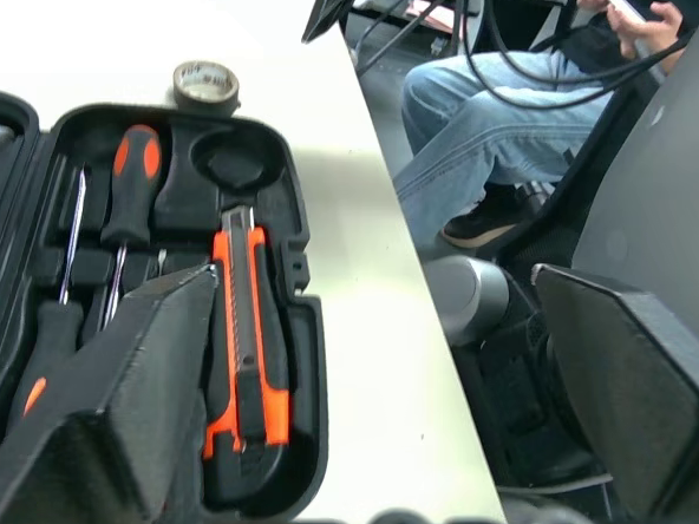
From the camera's viewpoint, the farther of the surface at (73, 495) and the surface at (515, 132) is the surface at (515, 132).
From the lens, the surface at (409, 441) is about 23.8 cm away.
The scene depth at the surface at (380, 399) is 24.7 cm.
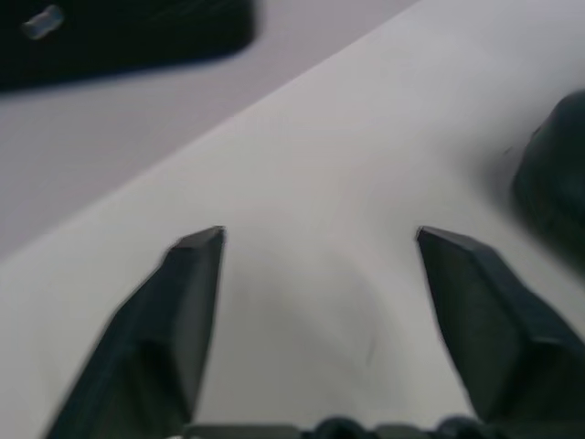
From the lens, the surface at (446, 316) is about 8.7 cm away.
The scene depth at the surface at (451, 338) is 8.4 cm.
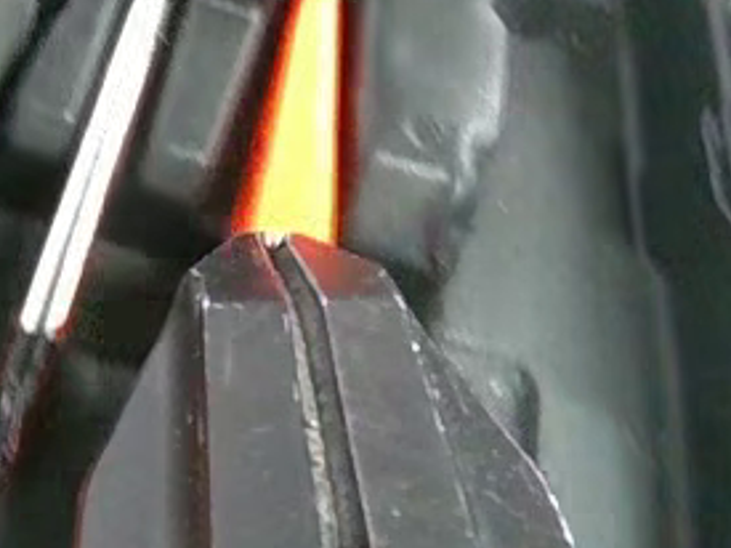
From the lens, the surface at (216, 195) is about 11.9 cm away.
The scene depth at the surface at (570, 126) is 16.1 cm.
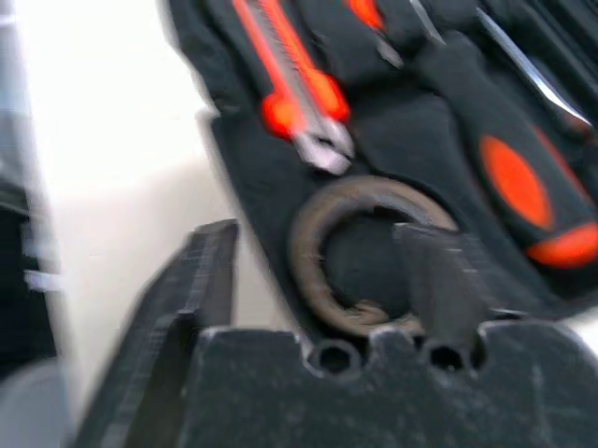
From the lens, the surface at (548, 77) is about 13.9 cm away.
The scene depth at the surface at (519, 315) is 6.6 cm.
